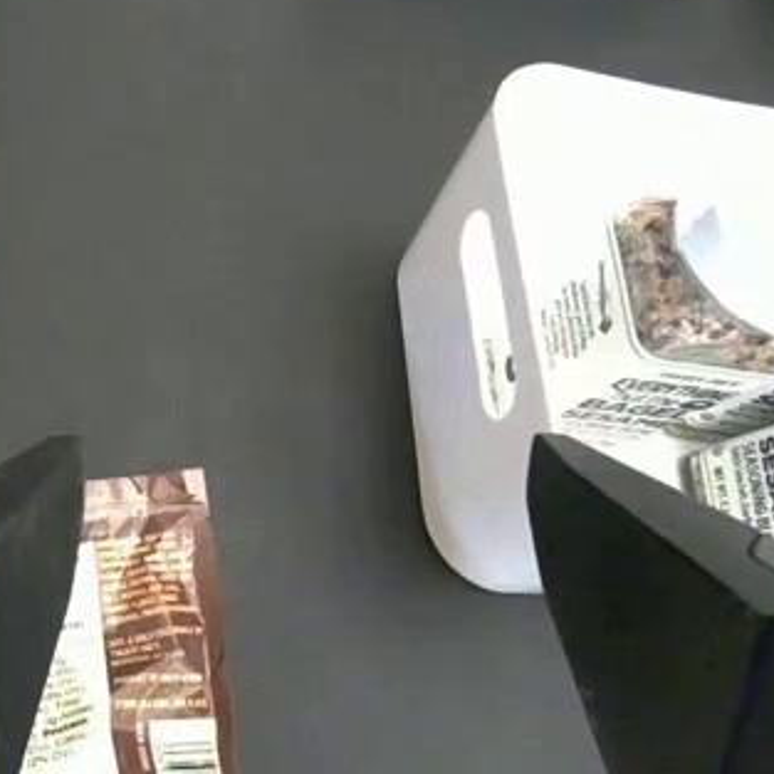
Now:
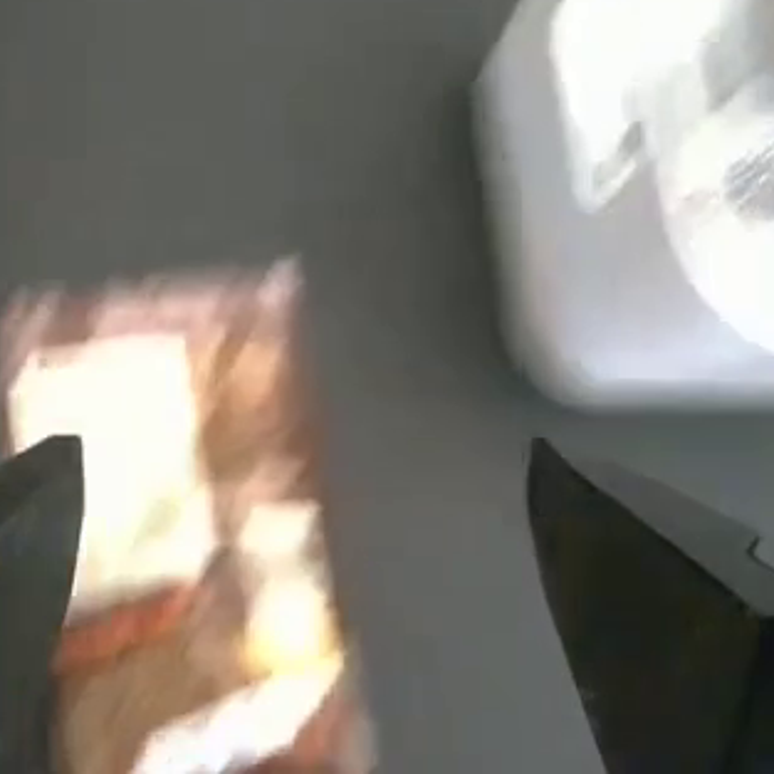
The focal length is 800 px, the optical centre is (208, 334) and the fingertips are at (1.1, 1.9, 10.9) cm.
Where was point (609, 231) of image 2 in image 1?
[506, 438]
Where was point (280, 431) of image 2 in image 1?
[197, 620]
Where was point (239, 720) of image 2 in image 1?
out of view
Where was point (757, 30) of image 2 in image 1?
[630, 271]
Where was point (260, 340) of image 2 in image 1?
[181, 528]
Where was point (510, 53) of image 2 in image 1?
[424, 251]
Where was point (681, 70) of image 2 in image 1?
[571, 290]
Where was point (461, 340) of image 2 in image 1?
[379, 525]
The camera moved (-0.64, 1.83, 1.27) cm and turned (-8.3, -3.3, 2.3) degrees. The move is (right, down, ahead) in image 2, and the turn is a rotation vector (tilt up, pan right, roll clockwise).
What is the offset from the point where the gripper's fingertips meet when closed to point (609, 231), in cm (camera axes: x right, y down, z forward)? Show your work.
Match in image 1: (506, 438)
Lens distortion: small
With the camera's turn undone = (506, 438) rotated by (8.3, 3.3, -2.3) degrees = (559, 309)
Parallax in y = 309 - 231 = 78 px
Pixels from centre = 309 - 334 = -25 px
Depth = (focal length * move down - pixels from centre * move ahead) / parallax = (800 * 1.83 - (-25) * 1.27) / 78 = (1464 - (-31.75)) / 78 = 1495.75 / 78 = 19.2 cm
Right of the camera = (x - centre x) * depth / focal length = (609 - 208) * 19.2 / 800 = 9.6 cm
Down from the camera = (y - centre y) * depth / focal length = (231 - 334) * 19.2 / 800 = -2.5 cm
Offset = (right, down, depth) - fingertips = (9.6, -2.5, 19.2) - (1.1, 1.9, 10.9) = (8.5, -4.4, 8.3) cm
Between the fingers? no
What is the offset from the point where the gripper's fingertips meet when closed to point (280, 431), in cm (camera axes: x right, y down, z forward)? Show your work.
Match in image 1: (197, 620)
Lens distortion: small
With the camera's turn undone = (197, 620) rotated by (8.3, 3.3, -2.3) degrees = (251, 494)
Parallax in y = 494 - 431 = 63 px
Pixels from centre = 494 - 334 = 160 px
Depth = (focal length * move down - pixels from centre * move ahead) / parallax = (800 * 1.83 - 160 * 1.27) / 63 = (1464 - 203.2) / 63 = 1260.8 / 63 = 20.0 cm
Right of the camera = (x - centre x) * depth / focal length = (280 - 208) * 20.0 / 800 = 1.8 cm
Down from the camera = (y - centre y) * depth / focal length = (431 - 334) * 20.0 / 800 = 2.4 cm
Offset = (right, down, depth) - fingertips = (1.8, 2.4, 20.0) - (1.1, 1.9, 10.9) = (0.7, 0.5, 9.1) cm
Between the fingers? no
